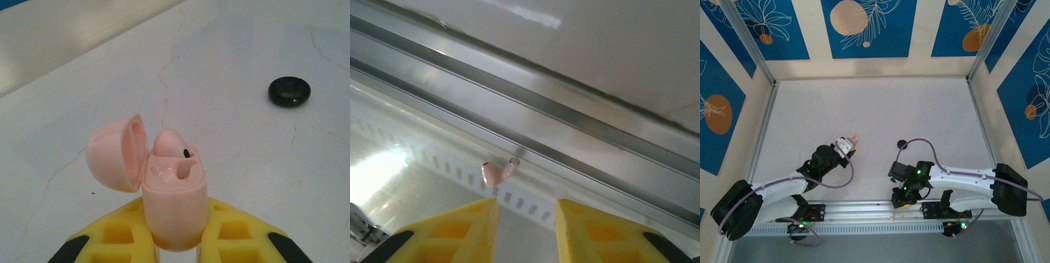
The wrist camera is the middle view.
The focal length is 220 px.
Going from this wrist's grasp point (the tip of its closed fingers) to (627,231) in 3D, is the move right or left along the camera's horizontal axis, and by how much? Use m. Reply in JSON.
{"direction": "right", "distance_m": 0.030}

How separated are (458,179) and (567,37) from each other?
0.148 meters

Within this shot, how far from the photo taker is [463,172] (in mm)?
171

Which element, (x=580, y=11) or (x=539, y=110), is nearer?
(x=580, y=11)

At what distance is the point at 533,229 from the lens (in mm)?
195

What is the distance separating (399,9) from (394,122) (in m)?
0.092

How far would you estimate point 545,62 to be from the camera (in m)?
0.087

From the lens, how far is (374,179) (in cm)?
28.1

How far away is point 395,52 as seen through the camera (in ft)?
0.375

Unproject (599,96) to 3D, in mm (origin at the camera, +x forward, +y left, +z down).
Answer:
(88, -31, -14)

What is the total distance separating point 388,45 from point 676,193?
16.6cm

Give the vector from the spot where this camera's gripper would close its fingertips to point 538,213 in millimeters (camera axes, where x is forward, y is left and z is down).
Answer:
(75, -10, 31)

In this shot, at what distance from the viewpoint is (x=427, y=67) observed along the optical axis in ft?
0.370

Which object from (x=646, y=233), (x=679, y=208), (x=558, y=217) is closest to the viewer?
(x=646, y=233)

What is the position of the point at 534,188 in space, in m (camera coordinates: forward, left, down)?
(0.147, -0.007, 0.039)

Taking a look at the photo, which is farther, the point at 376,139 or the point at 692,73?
the point at 376,139

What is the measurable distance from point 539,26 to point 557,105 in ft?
0.113

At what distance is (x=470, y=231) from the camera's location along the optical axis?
6.4cm

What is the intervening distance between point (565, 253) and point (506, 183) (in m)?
0.087

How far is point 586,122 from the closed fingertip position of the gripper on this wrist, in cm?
4.7

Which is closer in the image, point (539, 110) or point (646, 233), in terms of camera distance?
point (646, 233)

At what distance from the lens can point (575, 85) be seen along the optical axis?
9.0 cm

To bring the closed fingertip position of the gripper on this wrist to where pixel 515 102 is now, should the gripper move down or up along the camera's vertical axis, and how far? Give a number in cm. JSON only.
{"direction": "up", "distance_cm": 4.8}

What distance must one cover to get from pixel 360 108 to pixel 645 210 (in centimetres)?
21.3

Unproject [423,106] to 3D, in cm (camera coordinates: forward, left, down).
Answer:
(13.6, 6.4, -1.6)

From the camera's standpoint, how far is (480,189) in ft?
0.590

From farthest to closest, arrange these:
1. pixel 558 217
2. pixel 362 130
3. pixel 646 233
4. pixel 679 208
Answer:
pixel 362 130 > pixel 679 208 > pixel 558 217 > pixel 646 233
